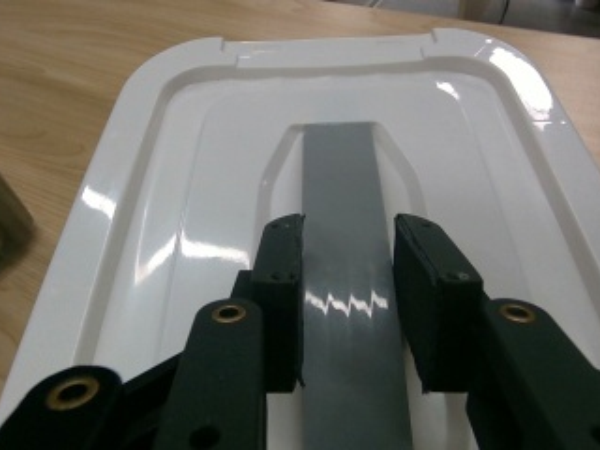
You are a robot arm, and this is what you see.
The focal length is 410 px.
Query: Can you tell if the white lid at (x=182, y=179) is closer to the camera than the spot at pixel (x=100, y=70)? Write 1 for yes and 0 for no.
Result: 1
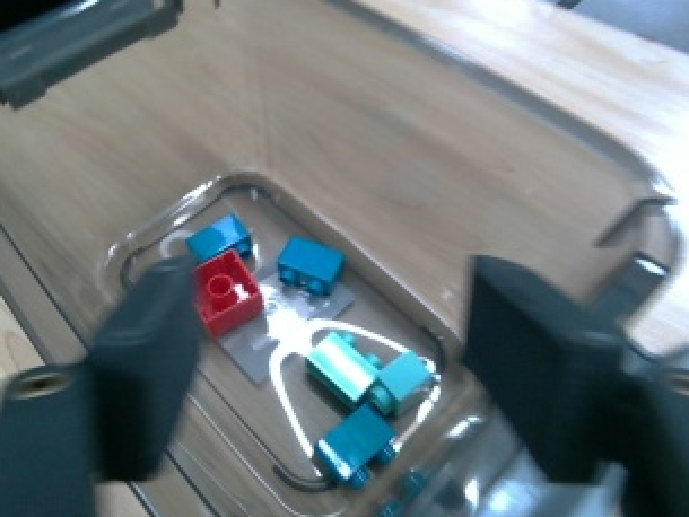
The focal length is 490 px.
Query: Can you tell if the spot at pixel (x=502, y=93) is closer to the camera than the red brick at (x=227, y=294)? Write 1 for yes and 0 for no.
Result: 1
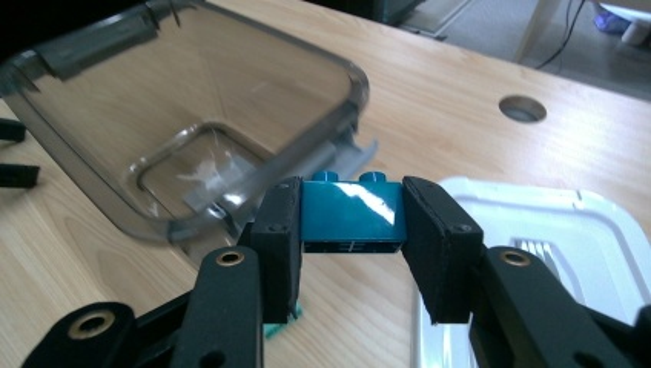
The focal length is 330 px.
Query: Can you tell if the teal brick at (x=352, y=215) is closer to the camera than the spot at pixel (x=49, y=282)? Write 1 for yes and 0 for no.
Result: 1
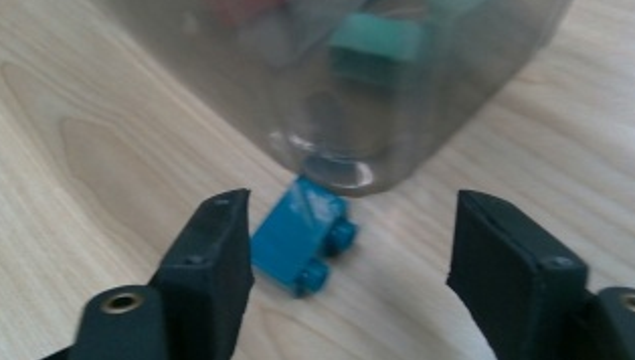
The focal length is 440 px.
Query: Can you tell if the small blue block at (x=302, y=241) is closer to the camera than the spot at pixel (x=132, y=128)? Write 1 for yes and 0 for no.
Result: 1
